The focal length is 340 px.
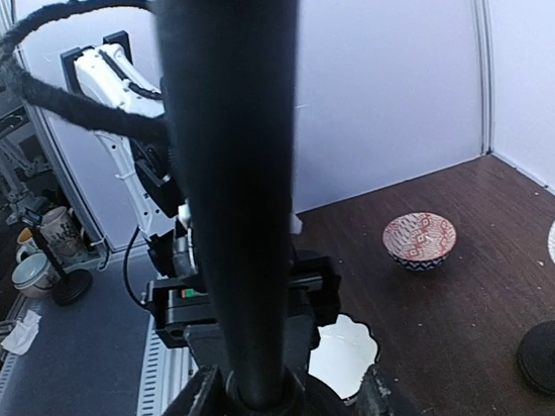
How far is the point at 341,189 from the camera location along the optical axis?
799 mm

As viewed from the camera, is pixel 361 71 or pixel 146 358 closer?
pixel 146 358

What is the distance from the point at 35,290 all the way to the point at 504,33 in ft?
4.011

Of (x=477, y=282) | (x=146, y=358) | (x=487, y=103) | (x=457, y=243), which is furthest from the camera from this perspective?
(x=487, y=103)

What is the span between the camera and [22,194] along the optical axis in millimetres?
1074

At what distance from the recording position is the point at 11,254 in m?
2.702

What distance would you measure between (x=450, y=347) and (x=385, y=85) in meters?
0.546

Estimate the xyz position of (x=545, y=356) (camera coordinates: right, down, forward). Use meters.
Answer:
(0.324, 0.185, 0.300)

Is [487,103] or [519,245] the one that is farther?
[487,103]

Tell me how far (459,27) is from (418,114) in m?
0.239

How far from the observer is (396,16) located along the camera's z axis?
61.6cm

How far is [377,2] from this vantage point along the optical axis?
597 mm

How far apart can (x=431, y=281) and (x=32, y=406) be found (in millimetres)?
706

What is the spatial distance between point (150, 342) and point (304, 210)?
1.503 ft

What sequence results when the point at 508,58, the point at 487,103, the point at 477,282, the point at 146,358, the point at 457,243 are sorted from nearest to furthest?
the point at 477,282
the point at 146,358
the point at 457,243
the point at 508,58
the point at 487,103

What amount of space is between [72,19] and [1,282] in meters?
2.900

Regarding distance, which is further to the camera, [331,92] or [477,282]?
[331,92]

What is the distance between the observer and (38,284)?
0.645m

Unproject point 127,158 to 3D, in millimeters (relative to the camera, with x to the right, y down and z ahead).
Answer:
(-208, -68, 440)

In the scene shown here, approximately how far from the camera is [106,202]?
0.724 metres

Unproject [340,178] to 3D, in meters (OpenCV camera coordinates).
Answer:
(0.146, -0.069, 0.785)

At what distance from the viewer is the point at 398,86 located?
0.696 metres

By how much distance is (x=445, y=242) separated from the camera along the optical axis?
0.507 meters
